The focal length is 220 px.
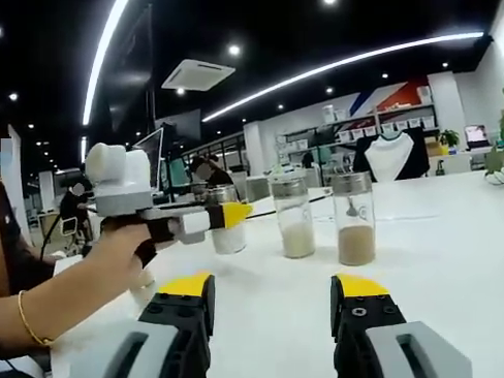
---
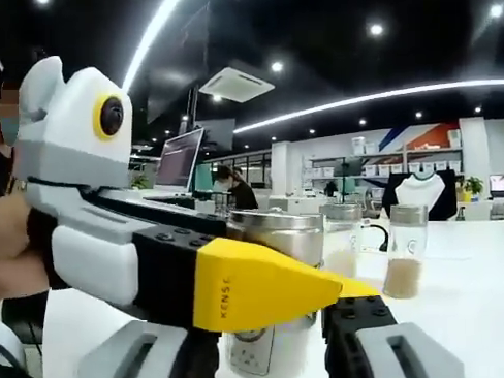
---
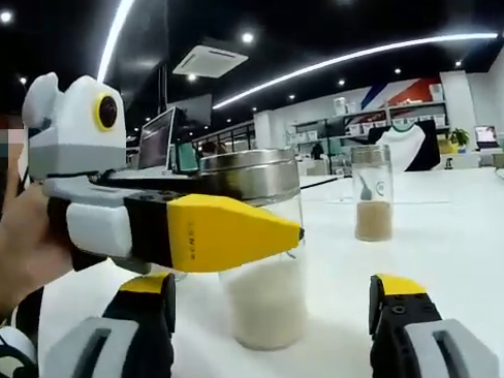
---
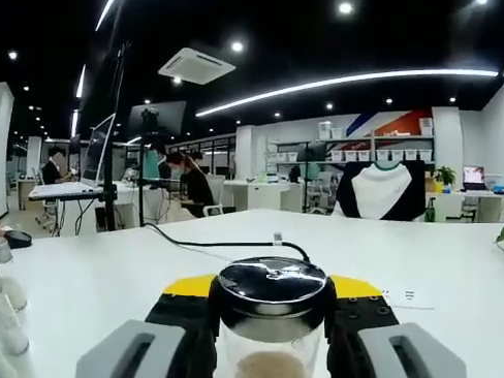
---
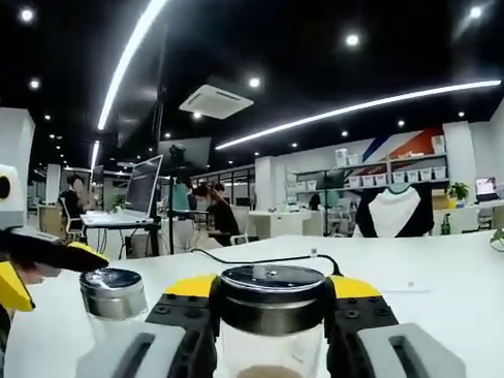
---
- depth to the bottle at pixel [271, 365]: 0.08 meters
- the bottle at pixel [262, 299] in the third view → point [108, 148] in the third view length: 0.14 meters
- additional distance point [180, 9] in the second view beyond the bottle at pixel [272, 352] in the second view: 1.63 meters
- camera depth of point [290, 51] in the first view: 3.16 meters
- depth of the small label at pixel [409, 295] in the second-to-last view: 0.23 meters
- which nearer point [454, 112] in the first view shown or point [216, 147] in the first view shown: Point [454, 112] in the first view shown
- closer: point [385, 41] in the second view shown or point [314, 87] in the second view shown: Point [385, 41] in the second view shown
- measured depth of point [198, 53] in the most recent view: 2.37 meters
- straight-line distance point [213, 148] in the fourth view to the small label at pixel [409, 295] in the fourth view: 5.71 meters
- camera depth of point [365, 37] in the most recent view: 1.97 meters
